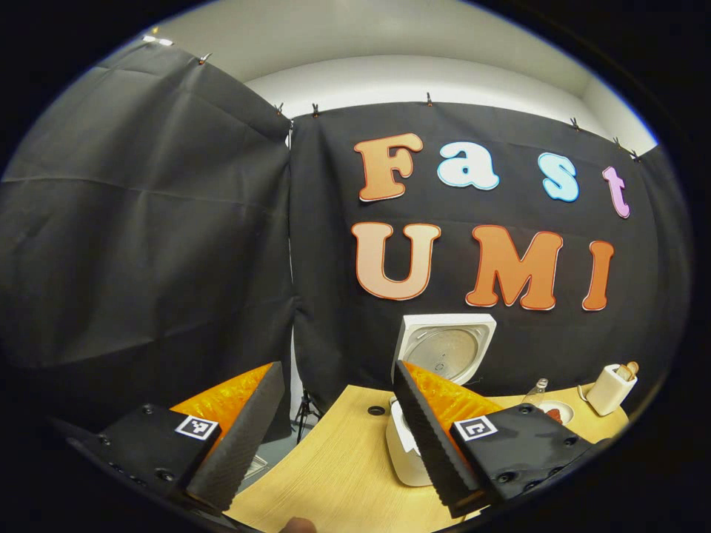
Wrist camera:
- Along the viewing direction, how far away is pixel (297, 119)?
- Roughly 37.4 in
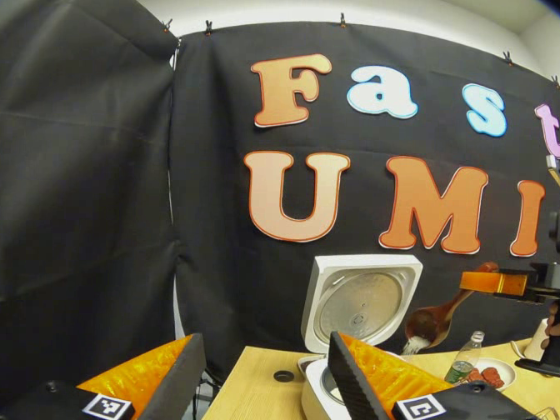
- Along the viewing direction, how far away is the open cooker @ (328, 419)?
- Roughly 11.3 in
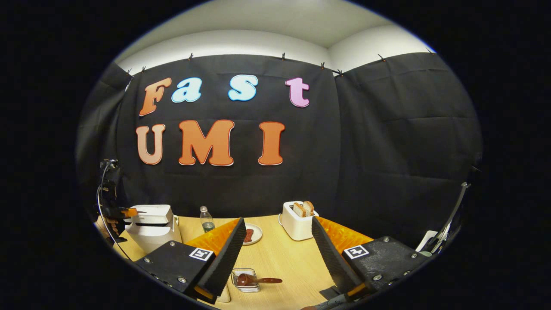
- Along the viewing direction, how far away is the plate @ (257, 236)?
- Roughly 22.0 in
